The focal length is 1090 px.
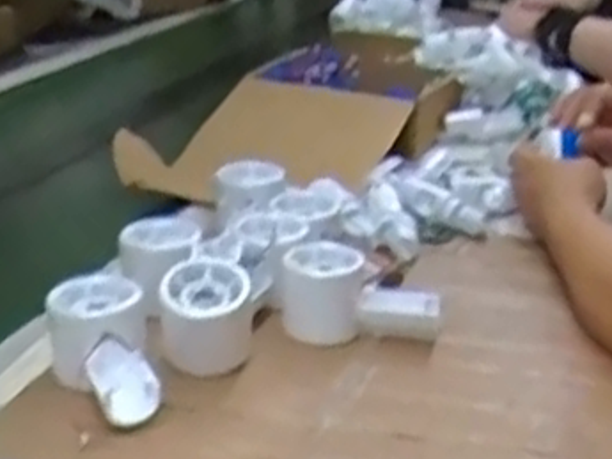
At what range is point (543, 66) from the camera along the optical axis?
1377 mm

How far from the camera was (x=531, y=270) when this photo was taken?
3.001ft

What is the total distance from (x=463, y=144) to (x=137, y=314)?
62.8 cm

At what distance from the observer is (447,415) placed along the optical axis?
0.69 metres

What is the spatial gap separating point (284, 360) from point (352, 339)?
0.06m

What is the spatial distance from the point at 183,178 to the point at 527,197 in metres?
0.34

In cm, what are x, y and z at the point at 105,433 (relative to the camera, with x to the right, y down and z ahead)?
(-11.8, 12.2, 67.1)

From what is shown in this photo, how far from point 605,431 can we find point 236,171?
0.43 m

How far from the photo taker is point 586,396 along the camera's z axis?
0.70m

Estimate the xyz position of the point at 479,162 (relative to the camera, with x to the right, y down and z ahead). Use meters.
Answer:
(0.197, -0.077, 1.225)

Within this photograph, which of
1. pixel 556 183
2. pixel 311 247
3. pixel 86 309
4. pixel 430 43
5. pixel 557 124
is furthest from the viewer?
pixel 430 43

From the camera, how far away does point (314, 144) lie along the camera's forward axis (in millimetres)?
1088

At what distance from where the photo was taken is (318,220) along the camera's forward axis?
0.86m

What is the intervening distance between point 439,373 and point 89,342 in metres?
0.23

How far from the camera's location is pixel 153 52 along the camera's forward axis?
1.82 m

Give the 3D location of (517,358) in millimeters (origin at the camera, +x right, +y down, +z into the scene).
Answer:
(150, 93, 764)

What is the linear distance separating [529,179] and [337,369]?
0.31 meters

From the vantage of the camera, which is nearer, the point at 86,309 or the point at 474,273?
the point at 86,309

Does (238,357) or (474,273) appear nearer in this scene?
(238,357)

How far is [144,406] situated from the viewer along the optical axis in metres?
0.67

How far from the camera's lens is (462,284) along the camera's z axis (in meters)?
0.86

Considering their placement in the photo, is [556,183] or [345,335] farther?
[556,183]

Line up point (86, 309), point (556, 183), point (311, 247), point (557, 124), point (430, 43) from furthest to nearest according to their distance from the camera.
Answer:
point (430, 43) → point (557, 124) → point (556, 183) → point (311, 247) → point (86, 309)
